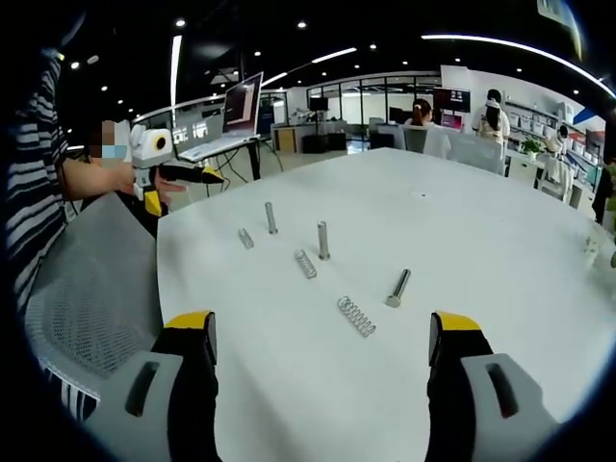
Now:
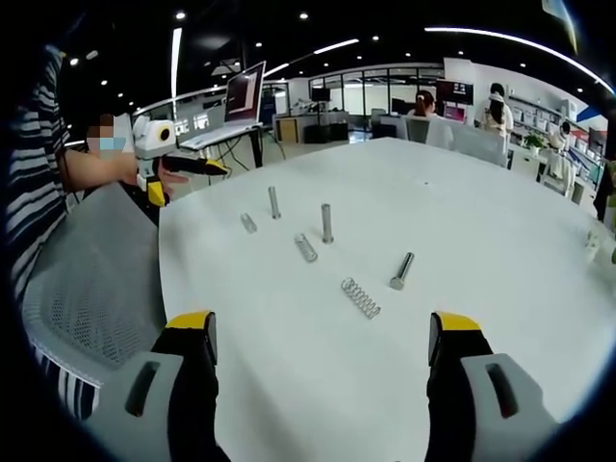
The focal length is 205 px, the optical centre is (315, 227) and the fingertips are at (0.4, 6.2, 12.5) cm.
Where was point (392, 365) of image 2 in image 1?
[387, 380]
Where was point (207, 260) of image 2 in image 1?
[205, 274]
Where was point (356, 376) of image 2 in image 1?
[352, 392]
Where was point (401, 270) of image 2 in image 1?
[398, 288]
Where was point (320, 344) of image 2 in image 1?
[316, 360]
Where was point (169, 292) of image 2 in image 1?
[167, 304]
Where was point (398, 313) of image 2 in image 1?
[394, 330]
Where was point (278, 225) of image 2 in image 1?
[275, 241]
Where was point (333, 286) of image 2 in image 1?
[330, 304]
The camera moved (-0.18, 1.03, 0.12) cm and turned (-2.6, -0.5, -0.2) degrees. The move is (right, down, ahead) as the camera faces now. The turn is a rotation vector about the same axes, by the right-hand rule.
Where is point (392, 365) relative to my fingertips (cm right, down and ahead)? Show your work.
In image 1: (387, 380)
Lens distortion: too large to triangulate
Depth by eye ≈ 13.7 cm
Right of the camera ≈ 6.6 cm
Down from the camera ≈ 11.8 cm
From the fingertips = (right, down, depth) - fingertips = (6.6, 11.8, 13.7) - (0.4, 6.2, 12.5) = (6.2, 5.6, 1.2) cm
Would closing now pinch that exact spot? no
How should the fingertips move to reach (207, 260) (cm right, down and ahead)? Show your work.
In image 1: (205, 274)
Lens distortion: too large to triangulate
Depth by eye ≈ 27.9 cm
Right of the camera ≈ -16.5 cm
Down from the camera ≈ 5.0 cm
From the fingertips = (right, down, depth) - fingertips = (-16.5, 5.0, 27.9) - (0.4, 6.2, 12.5) = (-16.9, -1.2, 15.4) cm
Would closing now pinch that exact spot? no
